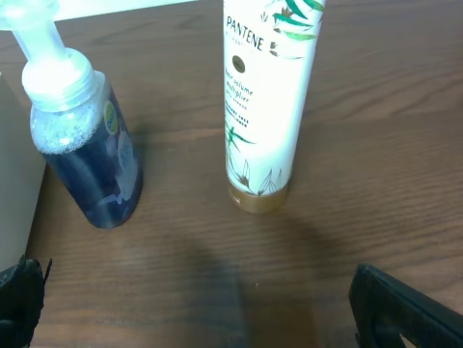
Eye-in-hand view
Moving from the white Pantene tube at column 272, row 27 to the foam pump bottle at column 79, row 130, does the horizontal pixel coordinate increase? Answer: No
If the white Pantene tube at column 272, row 27 got shoved away from the foam pump bottle at column 79, row 130, would it move to the right from the camera's view? Answer: Yes
With scissors working up from the picture's bottom, which of the white Pantene tube at column 272, row 27 or the foam pump bottle at column 79, row 130 do they reach first? Answer: The foam pump bottle
